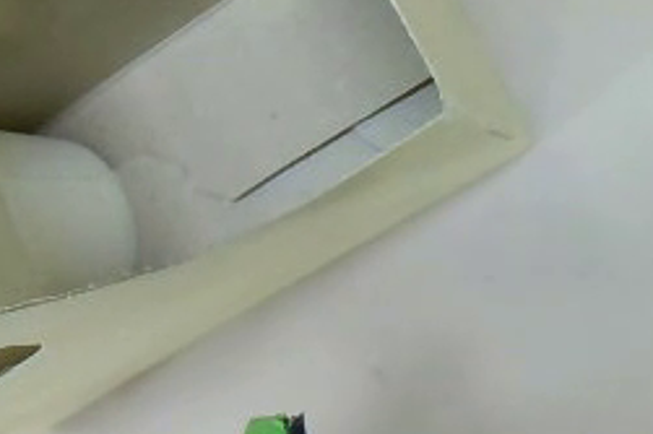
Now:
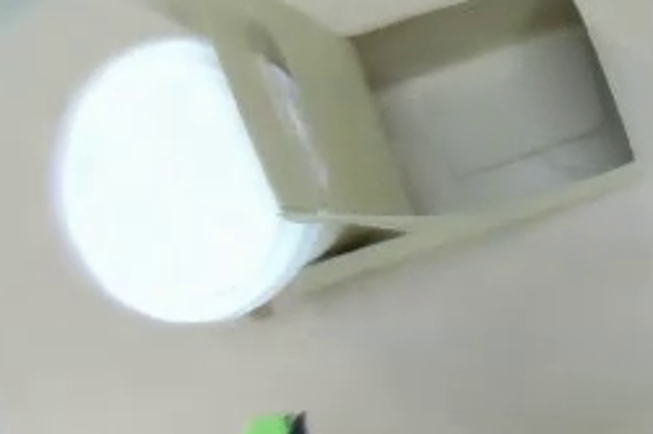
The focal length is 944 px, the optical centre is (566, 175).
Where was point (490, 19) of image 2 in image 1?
out of view
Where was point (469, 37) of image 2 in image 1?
out of view
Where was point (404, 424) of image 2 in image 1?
out of view
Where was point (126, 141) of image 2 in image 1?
out of view
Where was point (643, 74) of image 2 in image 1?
out of view
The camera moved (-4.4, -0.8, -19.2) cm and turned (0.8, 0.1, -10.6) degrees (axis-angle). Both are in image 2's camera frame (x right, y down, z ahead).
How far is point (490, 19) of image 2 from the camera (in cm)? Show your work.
In image 1: out of view, so can't triangulate
Depth: about 39.4 cm
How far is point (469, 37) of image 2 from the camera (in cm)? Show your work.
In image 1: out of view, so can't triangulate
Depth: about 41.5 cm
